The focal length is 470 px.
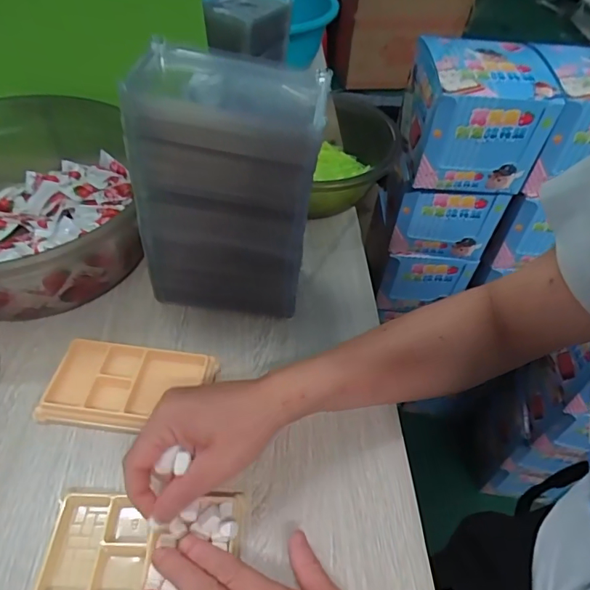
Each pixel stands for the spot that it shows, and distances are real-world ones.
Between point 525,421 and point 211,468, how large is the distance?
0.712 metres

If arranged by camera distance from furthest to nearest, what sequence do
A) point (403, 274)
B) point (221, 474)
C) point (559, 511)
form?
point (403, 274), point (559, 511), point (221, 474)

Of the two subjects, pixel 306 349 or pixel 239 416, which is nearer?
pixel 239 416

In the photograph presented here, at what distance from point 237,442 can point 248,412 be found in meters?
0.021

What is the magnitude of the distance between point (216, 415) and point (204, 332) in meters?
0.170

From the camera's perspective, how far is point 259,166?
13.76 inches

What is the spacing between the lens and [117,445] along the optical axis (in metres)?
0.389

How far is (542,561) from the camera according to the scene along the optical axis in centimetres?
33.7

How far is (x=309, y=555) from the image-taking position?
12.63 inches

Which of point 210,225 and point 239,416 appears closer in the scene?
point 239,416

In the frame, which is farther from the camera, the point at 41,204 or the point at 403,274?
the point at 403,274

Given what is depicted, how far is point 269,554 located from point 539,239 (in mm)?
580

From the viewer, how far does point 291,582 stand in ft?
1.085

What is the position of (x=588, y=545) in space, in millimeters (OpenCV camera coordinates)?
(198, 169, 319)

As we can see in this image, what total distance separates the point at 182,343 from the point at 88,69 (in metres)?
0.489

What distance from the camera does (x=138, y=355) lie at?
1.433 ft

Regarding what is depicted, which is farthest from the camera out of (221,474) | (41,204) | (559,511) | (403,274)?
(403,274)

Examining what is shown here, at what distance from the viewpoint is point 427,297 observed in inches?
31.79

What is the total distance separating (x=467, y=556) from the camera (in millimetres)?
387

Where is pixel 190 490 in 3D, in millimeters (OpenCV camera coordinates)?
(-70, 131, 315)

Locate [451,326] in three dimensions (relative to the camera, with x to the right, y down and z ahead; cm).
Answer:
(12.4, 2.5, 37.4)

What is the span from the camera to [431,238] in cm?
71.6

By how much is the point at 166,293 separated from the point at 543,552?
15.00 inches
